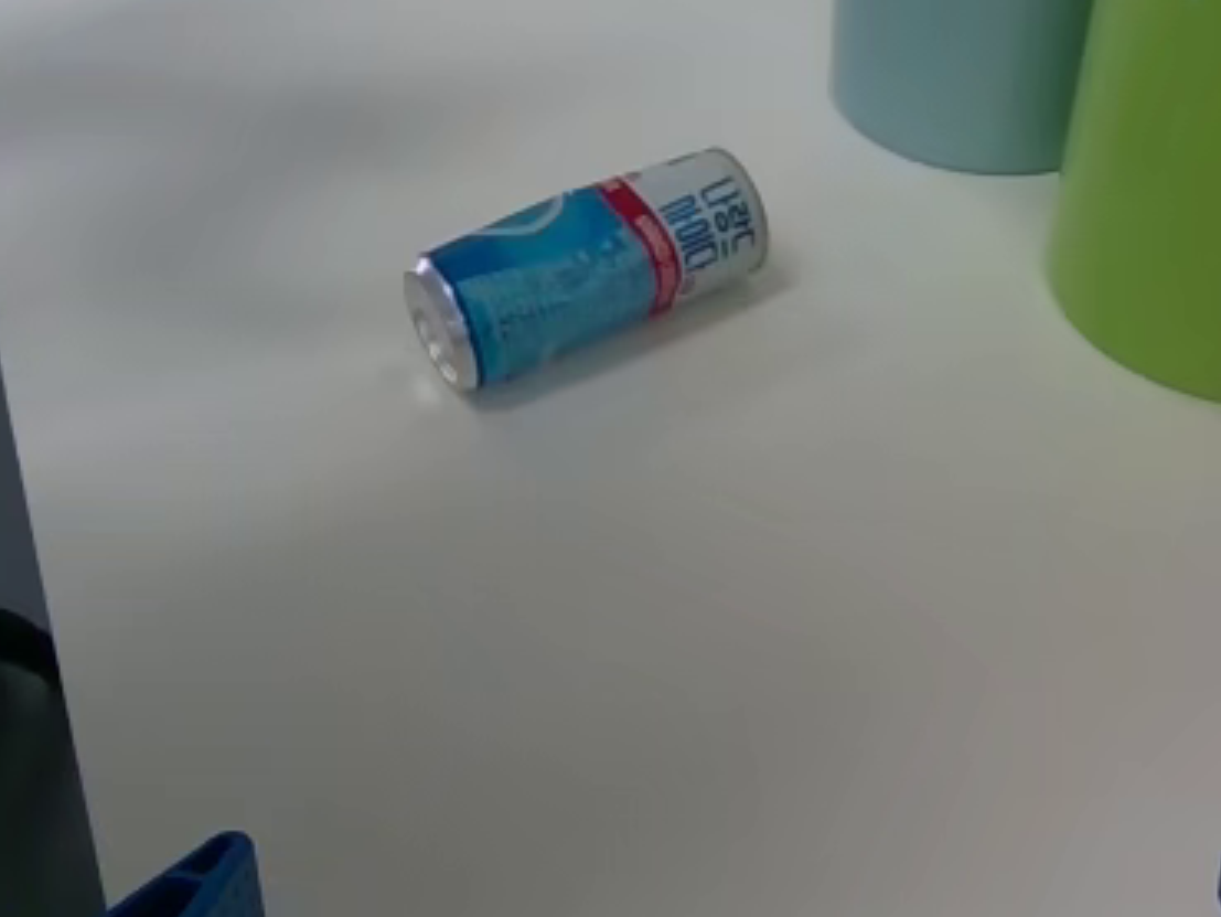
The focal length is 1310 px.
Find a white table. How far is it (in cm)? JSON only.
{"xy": [782, 812], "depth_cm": 36.6}
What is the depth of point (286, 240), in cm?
54.0
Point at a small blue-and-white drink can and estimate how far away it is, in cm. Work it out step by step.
Position in the image: (587, 276)
Edge pixels: (418, 341), (755, 195)
Apparent span = sqrt((755 - 418)^2 + (341 - 195)^2) = 367 px
Real span: about 13.9 cm
Distance from the camera = focal length * real span / apparent span = 1310 * 13.9 / 367 = 49.6 cm
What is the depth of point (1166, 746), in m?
0.384
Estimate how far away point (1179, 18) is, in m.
0.406
